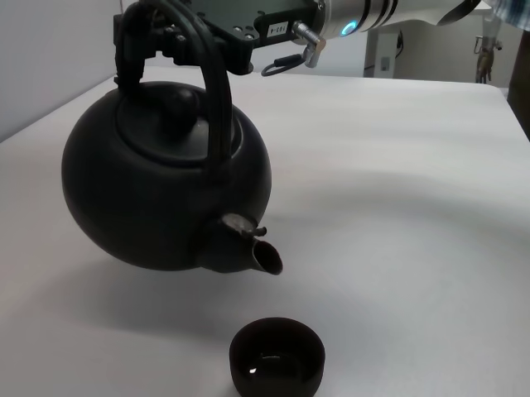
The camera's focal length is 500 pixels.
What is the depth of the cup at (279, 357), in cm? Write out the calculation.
Actual span ≈ 5.2 cm
Edge pixels: (229, 357), (325, 357)
Span in the image = 325 − 229 = 96 px
Distance from the camera = focal length × actual span ÷ span in the image = 500 × 5.2 ÷ 96 = 27.1 cm
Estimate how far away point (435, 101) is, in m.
0.702
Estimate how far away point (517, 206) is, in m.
0.457
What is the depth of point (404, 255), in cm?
39.6
